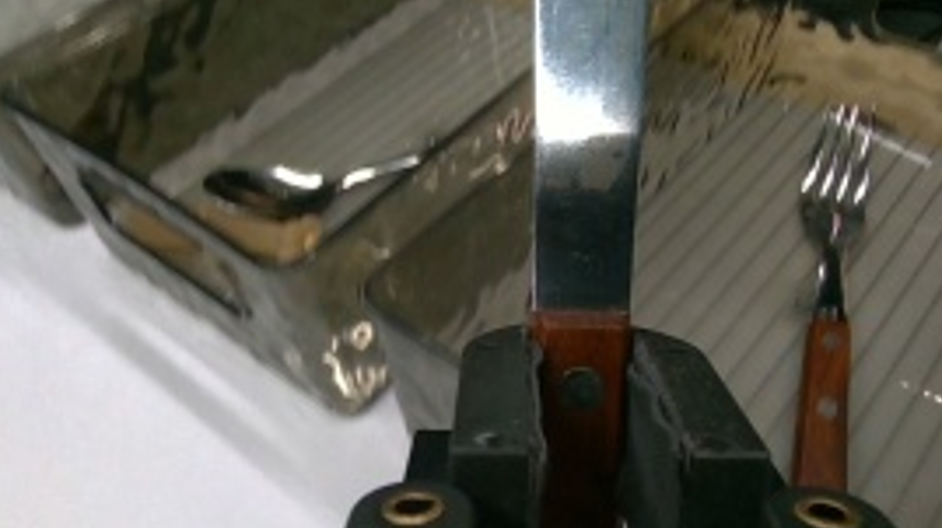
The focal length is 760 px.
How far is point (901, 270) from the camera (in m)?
0.278
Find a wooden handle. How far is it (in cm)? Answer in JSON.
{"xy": [824, 442], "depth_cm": 22.7}
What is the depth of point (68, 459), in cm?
25.7
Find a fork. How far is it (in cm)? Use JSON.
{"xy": [838, 180], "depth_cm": 30.9}
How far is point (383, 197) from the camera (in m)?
0.212
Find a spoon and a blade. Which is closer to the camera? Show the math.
Spoon: at (281, 194), depth ≈ 31.8 cm
Blade: at (607, 162), depth ≈ 8.6 cm
Depths: 8.6 < 31.8
Closer to the camera: blade
